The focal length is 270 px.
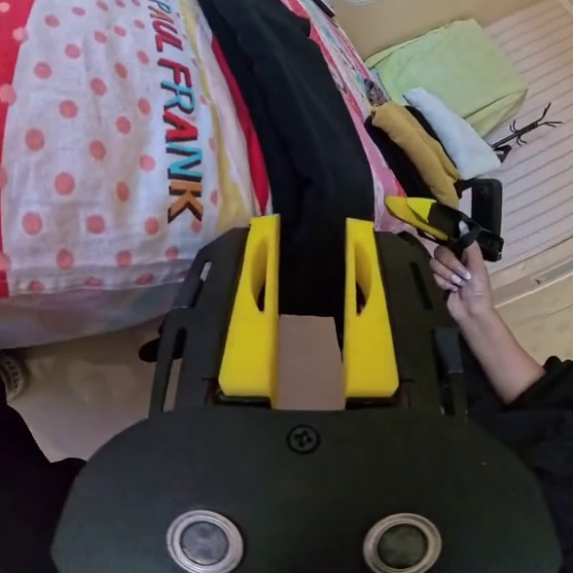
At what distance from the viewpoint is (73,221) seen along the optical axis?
0.113m

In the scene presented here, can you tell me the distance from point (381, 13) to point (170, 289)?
2.524 metres

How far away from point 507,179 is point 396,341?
2.805 m

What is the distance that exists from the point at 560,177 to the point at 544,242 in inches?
25.00

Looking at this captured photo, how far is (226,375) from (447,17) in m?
3.014

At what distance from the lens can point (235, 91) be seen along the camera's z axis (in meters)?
0.200

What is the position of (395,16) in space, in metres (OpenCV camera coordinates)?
(0.853, -2.148, 1.369)

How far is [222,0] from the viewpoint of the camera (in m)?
0.176

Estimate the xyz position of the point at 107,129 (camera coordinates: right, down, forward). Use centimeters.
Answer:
(-10.2, -7.9, 11.6)

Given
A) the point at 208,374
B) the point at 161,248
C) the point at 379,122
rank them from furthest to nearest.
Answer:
the point at 379,122, the point at 161,248, the point at 208,374

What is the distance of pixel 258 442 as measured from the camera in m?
0.055

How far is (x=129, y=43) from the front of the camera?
119 millimetres

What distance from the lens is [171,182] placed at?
0.507 feet

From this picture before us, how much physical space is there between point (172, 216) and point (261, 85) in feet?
0.465

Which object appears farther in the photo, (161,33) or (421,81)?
(421,81)

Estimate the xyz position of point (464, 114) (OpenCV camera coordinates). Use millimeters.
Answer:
(1470, -1361, 1639)

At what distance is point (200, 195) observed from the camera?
0.174 m

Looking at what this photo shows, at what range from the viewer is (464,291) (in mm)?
335

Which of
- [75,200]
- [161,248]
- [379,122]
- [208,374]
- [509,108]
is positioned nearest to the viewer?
[208,374]

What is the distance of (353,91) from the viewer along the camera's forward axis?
2.183ft

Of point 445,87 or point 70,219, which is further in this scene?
point 445,87

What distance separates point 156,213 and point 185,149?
0.158 feet

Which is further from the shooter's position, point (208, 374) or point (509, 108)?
point (509, 108)
